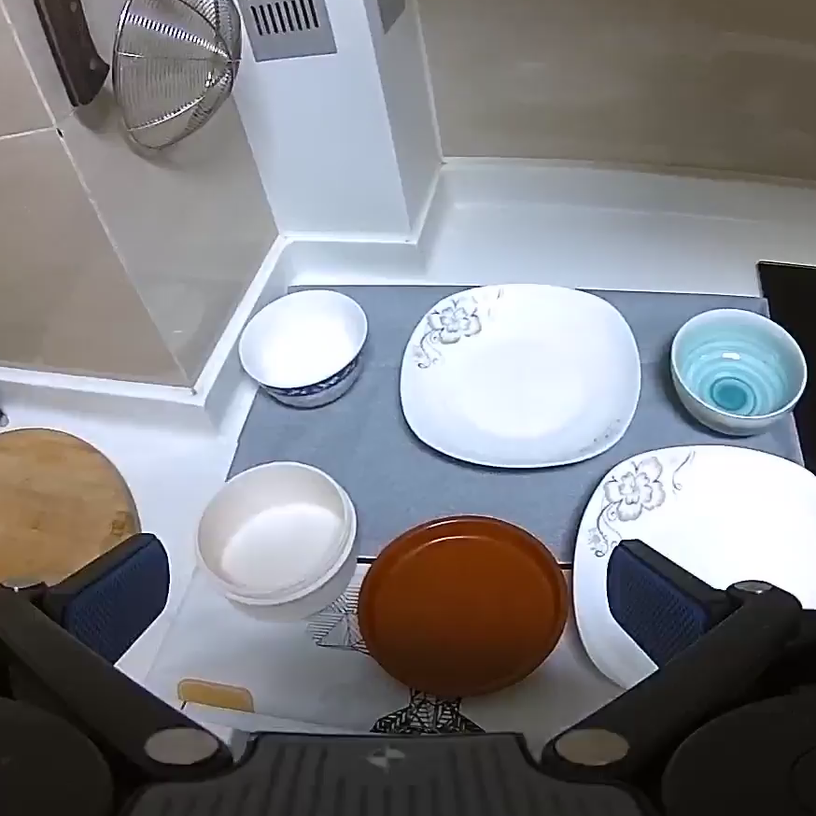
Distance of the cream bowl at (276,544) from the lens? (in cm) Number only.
53.7

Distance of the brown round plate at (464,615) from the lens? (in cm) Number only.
47.7

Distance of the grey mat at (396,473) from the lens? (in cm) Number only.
58.1

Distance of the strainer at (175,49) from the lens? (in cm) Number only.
45.5

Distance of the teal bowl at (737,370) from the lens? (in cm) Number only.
56.9

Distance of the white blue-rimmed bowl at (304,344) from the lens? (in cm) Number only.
62.6

